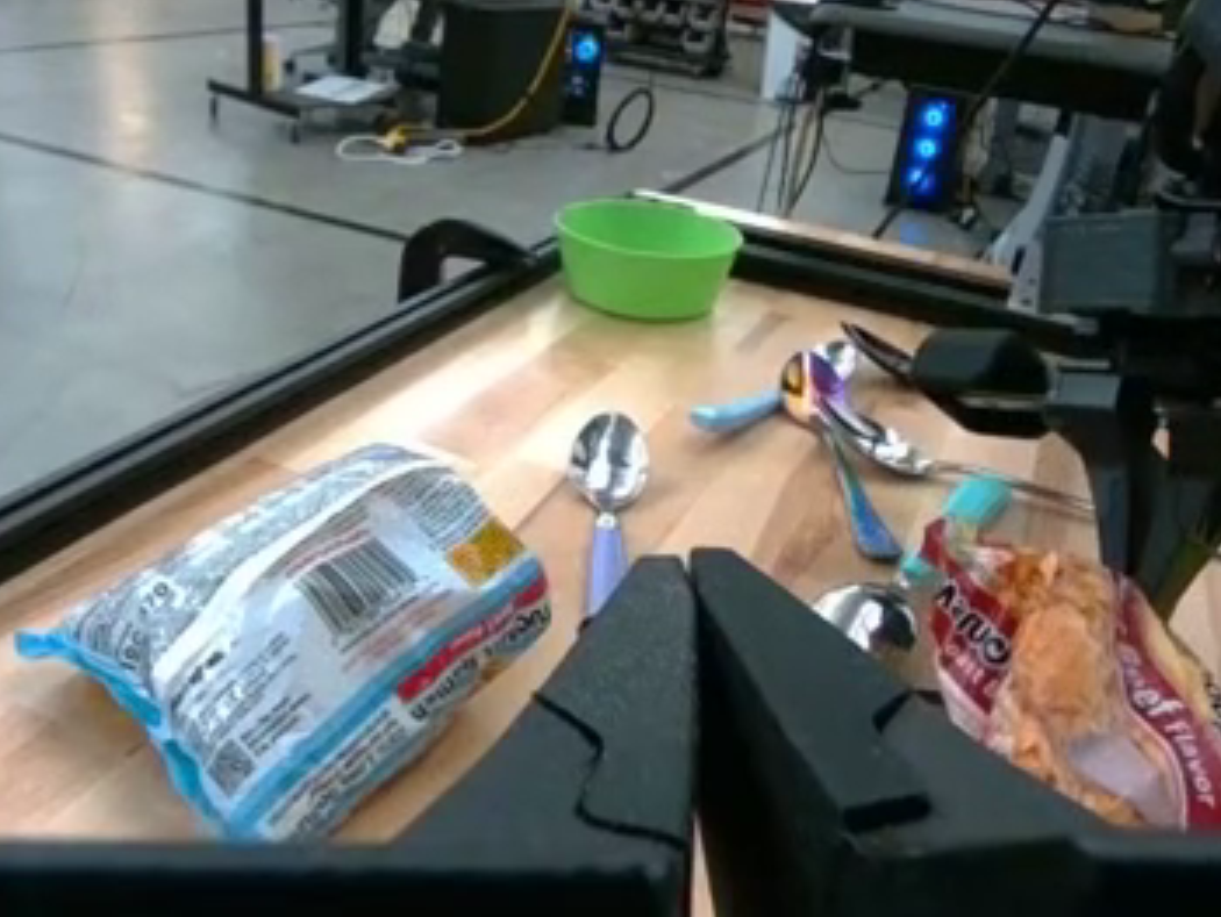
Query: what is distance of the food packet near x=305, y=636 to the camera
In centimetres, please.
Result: 30.1 centimetres.
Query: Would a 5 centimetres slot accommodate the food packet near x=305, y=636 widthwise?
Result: nope
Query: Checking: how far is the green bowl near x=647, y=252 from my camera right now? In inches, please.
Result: About 27.3 inches from the camera.
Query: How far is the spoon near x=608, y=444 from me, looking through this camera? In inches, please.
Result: Looks like 19.8 inches.
